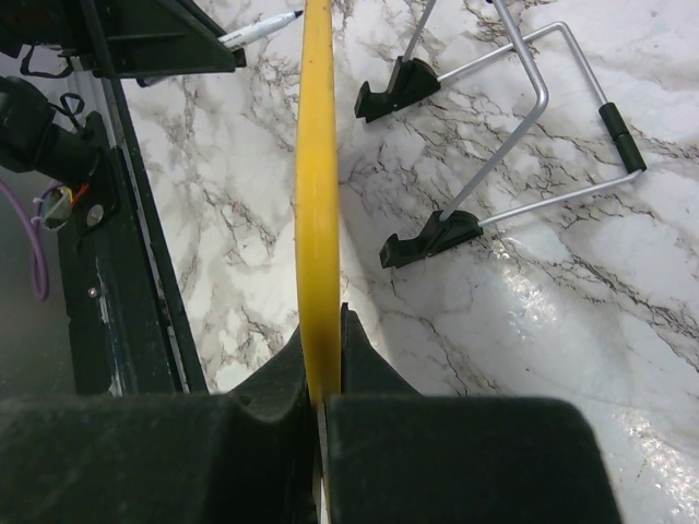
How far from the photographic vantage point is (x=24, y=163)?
0.479 meters

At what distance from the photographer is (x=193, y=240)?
0.441 m

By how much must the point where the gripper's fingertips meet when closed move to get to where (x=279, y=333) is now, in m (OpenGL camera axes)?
(-0.056, -0.038, -0.211)

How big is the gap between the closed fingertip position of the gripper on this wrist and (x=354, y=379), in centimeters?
6.3

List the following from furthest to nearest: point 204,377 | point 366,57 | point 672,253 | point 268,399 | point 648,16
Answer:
1. point 366,57
2. point 204,377
3. point 648,16
4. point 672,253
5. point 268,399

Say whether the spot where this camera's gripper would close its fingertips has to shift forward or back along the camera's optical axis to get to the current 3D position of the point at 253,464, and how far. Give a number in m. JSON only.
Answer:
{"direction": "back", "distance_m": 0.101}

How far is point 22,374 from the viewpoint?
1.629ft

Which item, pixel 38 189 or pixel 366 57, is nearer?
pixel 366 57

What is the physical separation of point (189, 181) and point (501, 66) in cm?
33.5

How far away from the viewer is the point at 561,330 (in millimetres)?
267

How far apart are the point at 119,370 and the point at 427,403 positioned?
47.1cm

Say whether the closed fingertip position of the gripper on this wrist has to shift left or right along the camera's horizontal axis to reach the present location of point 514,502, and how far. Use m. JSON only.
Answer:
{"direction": "right", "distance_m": 0.017}

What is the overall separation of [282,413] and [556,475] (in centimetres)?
4.3

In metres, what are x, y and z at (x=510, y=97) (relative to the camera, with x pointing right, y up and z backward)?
(0.123, 0.130, -0.331)

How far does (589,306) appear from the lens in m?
0.265

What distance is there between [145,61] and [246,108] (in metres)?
0.191

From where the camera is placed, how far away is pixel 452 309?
302 mm

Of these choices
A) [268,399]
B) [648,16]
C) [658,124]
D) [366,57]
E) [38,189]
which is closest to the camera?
[268,399]

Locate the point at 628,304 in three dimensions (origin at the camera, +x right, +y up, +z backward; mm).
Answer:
(166, -24, -255)

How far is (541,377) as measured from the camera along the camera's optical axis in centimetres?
26.5

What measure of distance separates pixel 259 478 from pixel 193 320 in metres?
0.385

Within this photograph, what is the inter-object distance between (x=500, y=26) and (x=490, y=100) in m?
0.073

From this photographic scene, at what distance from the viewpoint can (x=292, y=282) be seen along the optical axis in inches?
14.58

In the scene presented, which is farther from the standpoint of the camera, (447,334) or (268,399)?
(447,334)

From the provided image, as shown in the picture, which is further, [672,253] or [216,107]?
[216,107]

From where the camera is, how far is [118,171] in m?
0.529

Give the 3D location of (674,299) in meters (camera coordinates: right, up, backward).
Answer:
(0.187, -0.021, -0.246)
